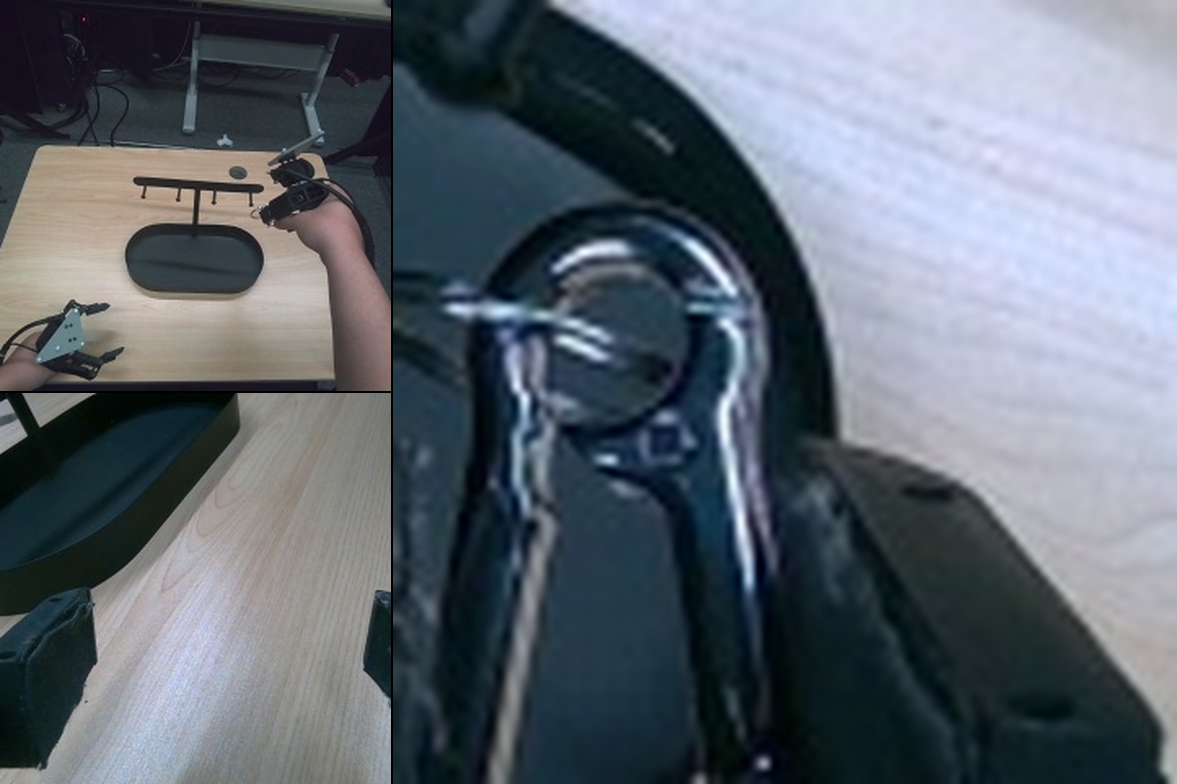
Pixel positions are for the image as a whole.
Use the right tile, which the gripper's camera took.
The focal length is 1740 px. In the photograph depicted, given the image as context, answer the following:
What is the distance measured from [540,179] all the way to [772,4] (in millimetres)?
53

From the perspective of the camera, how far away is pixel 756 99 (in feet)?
1.05

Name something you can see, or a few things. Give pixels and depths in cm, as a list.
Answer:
- shiny metal carabiner [597,612]: 30.1 cm

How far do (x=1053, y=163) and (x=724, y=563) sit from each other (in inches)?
9.13

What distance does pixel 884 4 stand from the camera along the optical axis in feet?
1.07

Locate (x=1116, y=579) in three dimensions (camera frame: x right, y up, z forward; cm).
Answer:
(5.6, -3.3, 31.5)

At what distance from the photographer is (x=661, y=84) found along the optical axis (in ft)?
0.96

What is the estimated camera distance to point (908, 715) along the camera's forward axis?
0.09 meters

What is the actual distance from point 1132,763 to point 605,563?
229 mm

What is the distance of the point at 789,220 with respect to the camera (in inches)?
12.53

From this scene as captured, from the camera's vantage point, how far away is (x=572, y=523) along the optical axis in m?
0.30

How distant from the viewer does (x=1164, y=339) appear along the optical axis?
32.4 cm

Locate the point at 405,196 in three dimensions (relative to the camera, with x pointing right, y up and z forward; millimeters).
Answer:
(-68, 35, 308)

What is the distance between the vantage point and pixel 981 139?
32.6 cm
